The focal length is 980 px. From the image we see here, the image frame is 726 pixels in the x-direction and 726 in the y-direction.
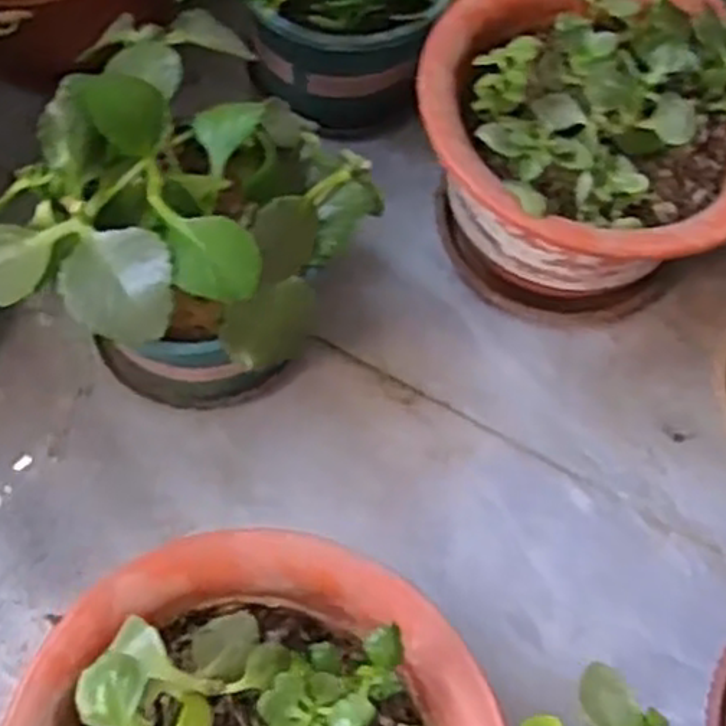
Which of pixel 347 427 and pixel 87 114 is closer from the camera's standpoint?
pixel 87 114

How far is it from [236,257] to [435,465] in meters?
0.23

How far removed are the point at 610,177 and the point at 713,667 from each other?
0.27 meters

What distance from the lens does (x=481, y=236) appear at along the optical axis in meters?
0.58

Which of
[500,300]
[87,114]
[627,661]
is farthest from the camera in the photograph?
[500,300]

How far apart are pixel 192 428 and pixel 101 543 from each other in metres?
0.08

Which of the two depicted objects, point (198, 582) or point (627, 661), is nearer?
point (198, 582)

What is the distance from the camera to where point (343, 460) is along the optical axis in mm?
590

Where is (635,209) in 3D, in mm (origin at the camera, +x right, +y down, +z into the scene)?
(147, -83, 542)

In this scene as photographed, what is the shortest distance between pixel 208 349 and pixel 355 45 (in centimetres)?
21.7

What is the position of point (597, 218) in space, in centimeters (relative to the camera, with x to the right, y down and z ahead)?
(12.4, -7.7, 53.2)

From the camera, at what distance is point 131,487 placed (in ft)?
1.88

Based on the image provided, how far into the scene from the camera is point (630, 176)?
1.662 ft

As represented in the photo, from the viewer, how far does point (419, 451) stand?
1.956ft

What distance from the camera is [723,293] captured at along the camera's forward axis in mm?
645

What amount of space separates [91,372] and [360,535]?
0.19 m

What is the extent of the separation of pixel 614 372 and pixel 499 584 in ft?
0.51

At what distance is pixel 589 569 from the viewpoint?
0.57 meters

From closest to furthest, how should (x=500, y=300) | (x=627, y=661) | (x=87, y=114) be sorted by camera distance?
(x=87, y=114)
(x=627, y=661)
(x=500, y=300)

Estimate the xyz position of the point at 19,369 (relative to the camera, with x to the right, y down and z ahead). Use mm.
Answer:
(-212, 4, 594)

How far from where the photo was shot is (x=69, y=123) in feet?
1.33

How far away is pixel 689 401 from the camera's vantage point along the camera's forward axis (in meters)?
0.62

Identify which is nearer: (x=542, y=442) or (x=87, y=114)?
(x=87, y=114)
